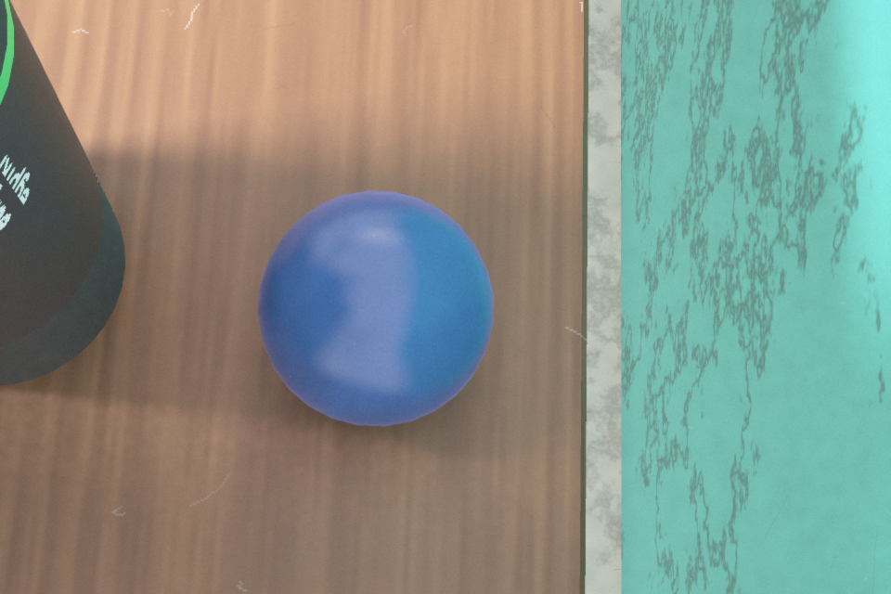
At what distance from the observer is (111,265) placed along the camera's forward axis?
0.404 m

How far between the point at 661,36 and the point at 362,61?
709 millimetres

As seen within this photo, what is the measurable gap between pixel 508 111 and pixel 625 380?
0.773 metres

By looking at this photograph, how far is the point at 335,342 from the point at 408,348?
0.063ft

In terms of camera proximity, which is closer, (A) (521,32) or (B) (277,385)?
(B) (277,385)

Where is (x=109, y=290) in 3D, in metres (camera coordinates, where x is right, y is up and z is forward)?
(-0.100, 0.002, 0.408)

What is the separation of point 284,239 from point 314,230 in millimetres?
13

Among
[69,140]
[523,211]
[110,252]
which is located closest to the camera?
[69,140]

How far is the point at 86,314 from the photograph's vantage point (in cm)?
39.8

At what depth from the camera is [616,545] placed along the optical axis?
117.3 cm

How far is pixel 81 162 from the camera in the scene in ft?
1.174

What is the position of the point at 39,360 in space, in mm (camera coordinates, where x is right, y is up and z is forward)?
(-118, -18, 399)

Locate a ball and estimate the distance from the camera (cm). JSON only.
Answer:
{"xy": [375, 308], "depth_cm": 35.7}

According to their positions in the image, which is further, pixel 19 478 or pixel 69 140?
pixel 19 478

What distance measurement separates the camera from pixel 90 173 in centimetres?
37.4

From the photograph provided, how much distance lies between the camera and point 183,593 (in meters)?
0.398

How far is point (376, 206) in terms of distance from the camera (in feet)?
1.222

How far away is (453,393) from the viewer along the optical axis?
38.2cm
